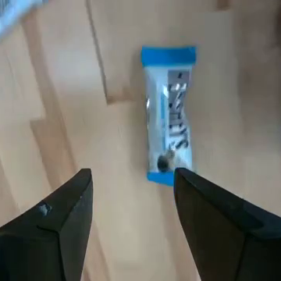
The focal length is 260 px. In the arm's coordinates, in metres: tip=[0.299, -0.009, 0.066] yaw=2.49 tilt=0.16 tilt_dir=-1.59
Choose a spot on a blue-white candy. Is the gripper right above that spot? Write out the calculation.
Blue-white candy: pixel (169, 117)
Where the gripper would land: (141, 143)
Gap right in the picture ~ 0.017 m
Gap up in the picture ~ 0.021 m
Picture right, in the arm's axes = (cos(yaw), sin(yaw)) = (cos(2.49), sin(2.49)) = (-0.795, 0.606)
Picture up, in the arm's axes = (-sin(yaw), cos(yaw)) = (-0.606, -0.795)
Move = gap right * picture right + gap up * picture up = 0.017 * (-0.795, 0.606) + 0.021 * (-0.606, -0.795) = (-0.026, -0.006) m
Target = tip + move = (0.299, -0.009) + (-0.026, -0.006) = (0.273, -0.015) m
Distance to move = sqrt((-0.026)**2 + (-0.006)**2) = 0.027 m
Lined up (within 0.02 m)? 0.027 >= 0.02, so no
